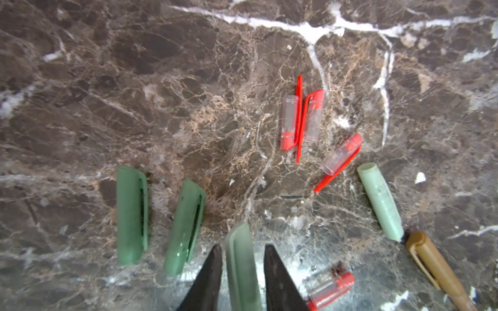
What's the camera depth reading for the pale green cap at column 380, row 205?
Options: 376 millimeters | 221 millimeters | 76 millimeters | 130 millimeters
Answer:
130 millimeters
Relative to my fingertips, how far to the side is the pale green cap at column 380, row 205?
Options: right by 102 millimeters | left by 102 millimeters
Answer:
right by 102 millimeters
